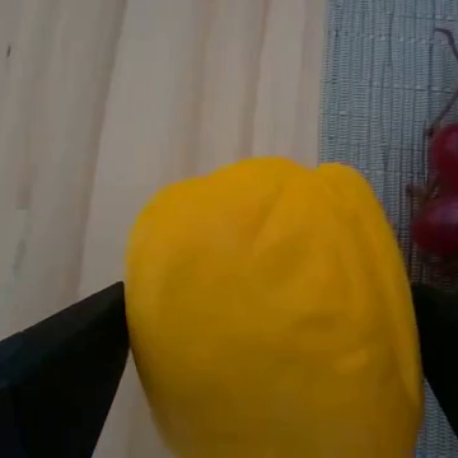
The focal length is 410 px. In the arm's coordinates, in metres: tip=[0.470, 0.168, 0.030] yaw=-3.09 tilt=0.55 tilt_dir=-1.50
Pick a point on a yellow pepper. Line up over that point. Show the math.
Yellow pepper: pixel (272, 325)
Going straight down, the gripper lands at: (279, 304)
Error right in the picture: about -0.004 m
Error up in the picture: about -0.005 m
Picture right, in the arm's axes = (cos(yaw), sin(yaw)) = (cos(-3.09), sin(-3.09)) = (-0.999, -0.052)
Picture up, in the arm's axes = (-sin(yaw), cos(yaw)) = (0.052, -0.999)
Move = error right * picture right + error up * picture up = -0.004 * (-0.999, -0.052) + (-0.005) * (0.052, -0.999) = (0.004, 0.005) m
Goal = tip + move = (0.470, 0.168) + (0.004, 0.005) = (0.474, 0.173) m
Length of the move = sqrt(0.004^2 + 0.005^2) = 0.006 m
Lined up before the move (within 0.02 m)? 0.006 < 0.02, so yes
